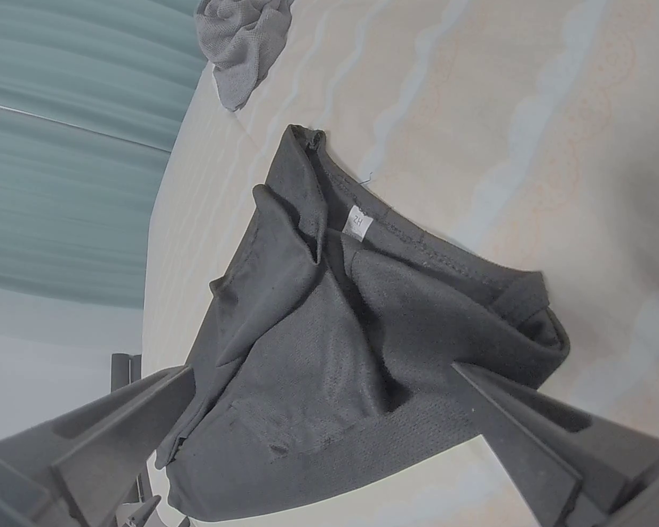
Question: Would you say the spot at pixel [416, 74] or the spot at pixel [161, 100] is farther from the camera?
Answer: the spot at pixel [161, 100]

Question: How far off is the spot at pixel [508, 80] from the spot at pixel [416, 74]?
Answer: 5.6cm

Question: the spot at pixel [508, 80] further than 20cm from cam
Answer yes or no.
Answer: no

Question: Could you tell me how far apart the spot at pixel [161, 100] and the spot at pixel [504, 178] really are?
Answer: 173.3cm

